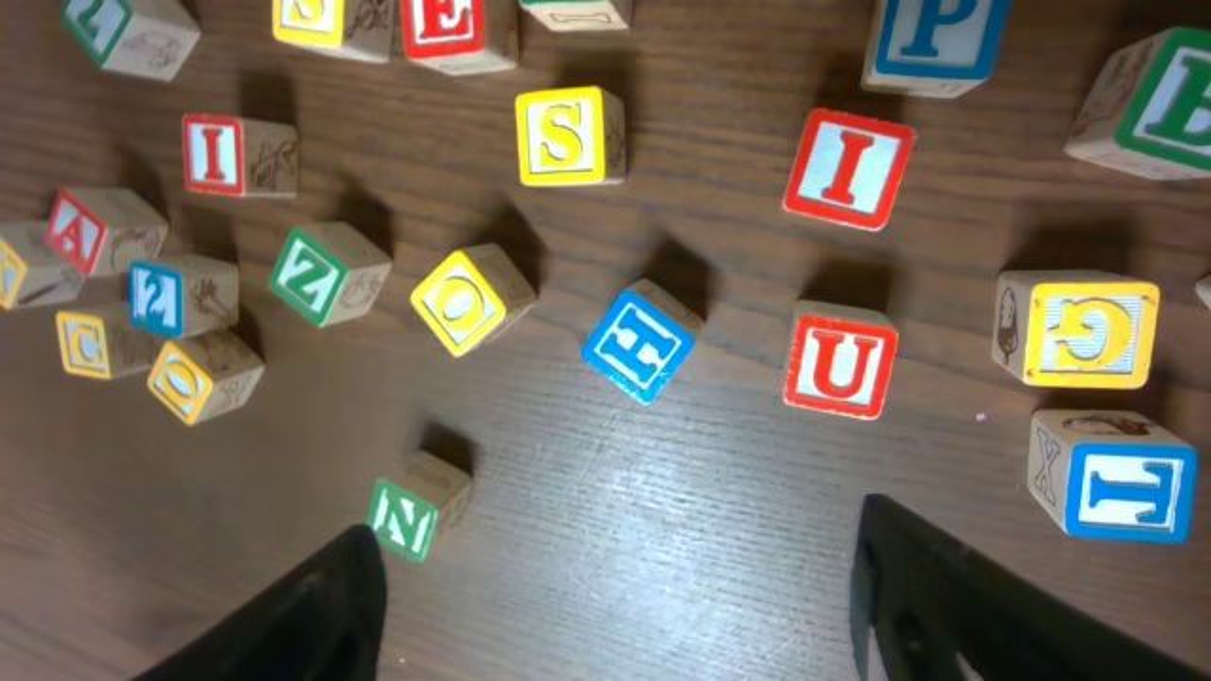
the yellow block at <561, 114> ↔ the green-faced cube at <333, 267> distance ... 107 mm.
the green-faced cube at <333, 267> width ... 42 mm.
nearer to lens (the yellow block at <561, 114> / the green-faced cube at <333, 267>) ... The yellow block.
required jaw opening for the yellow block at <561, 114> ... 29 mm.
